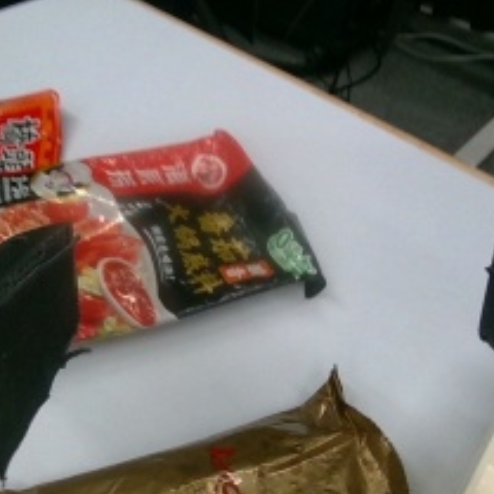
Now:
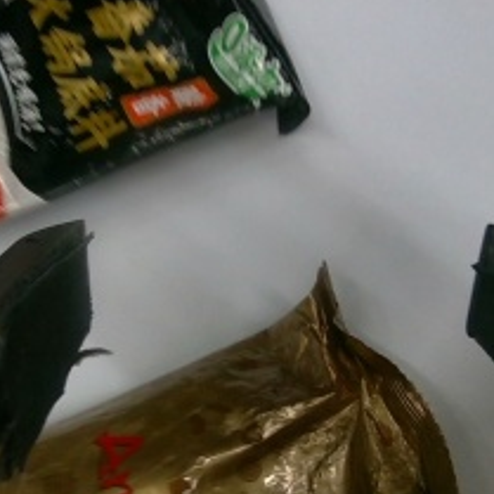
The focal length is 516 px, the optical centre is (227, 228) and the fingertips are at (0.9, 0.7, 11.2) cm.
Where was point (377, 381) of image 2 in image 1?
[363, 436]
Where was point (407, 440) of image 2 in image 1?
[381, 469]
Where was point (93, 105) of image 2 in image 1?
[202, 269]
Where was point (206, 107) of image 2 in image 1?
[267, 276]
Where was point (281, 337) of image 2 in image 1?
[307, 409]
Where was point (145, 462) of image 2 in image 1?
[238, 459]
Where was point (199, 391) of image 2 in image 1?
[262, 430]
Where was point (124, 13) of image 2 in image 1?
[217, 219]
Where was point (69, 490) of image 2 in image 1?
[196, 470]
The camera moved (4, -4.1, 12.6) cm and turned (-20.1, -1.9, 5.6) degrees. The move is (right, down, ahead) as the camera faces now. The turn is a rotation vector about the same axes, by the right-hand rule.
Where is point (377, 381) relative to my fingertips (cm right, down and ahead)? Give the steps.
Match in image 1: (363, 436)
Lens distortion: small
Without the rotation = (363, 436) rotated by (20.1, 1.9, -5.6) degrees = (382, 232)
Parallax in y = 232 - 381 = -149 px
Pixels from centre = 232 - 228 = 4 px
Depth = (focal length * move down - pixels from centre * move ahead) / parallax = (516 * (-4.1) - 4 * 12.6) / (-149) = (-2115.6 - 50.4) / (-149) = -2166 / (-149) = 14.5 cm
Right of the camera = (x - centre x) * depth / focal length = (377 - 227) * 14.5 / 516 = 4.2 cm
Down from the camera = (y - centre y) * depth / focal length = (381 - 228) * 14.5 / 516 = 4.3 cm
From the fingertips = (right, down, depth) - fingertips = (4.2, 4.3, 14.5) - (0.9, 0.7, 11.2) = (3.3, 3.6, 3.3) cm
Between the fingers? no
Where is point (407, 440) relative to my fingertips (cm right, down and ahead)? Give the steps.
Match in image 1: (381, 469)
Lens distortion: small
Without the rotation = (381, 469) rotated by (20.1, 1.9, -5.6) degrees = (398, 259)
Parallax in y = 259 - 440 = -181 px
Pixels from centre = 259 - 228 = 31 px
Depth = (focal length * move down - pixels from centre * move ahead) / parallax = (516 * (-4.1) - 31 * 12.6) / (-181) = (-2115.6 - 390.6) / (-181) = -2506.2 / (-181) = 13.8 cm
Right of the camera = (x - centre x) * depth / focal length = (407 - 227) * 13.8 / 516 = 4.8 cm
Down from the camera = (y - centre y) * depth / focal length = (440 - 228) * 13.8 / 516 = 5.7 cm
From the fingertips = (right, down, depth) - fingertips = (4.8, 5.7, 13.8) - (0.9, 0.7, 11.2) = (3.9, 5.0, 2.6) cm
Between the fingers? no
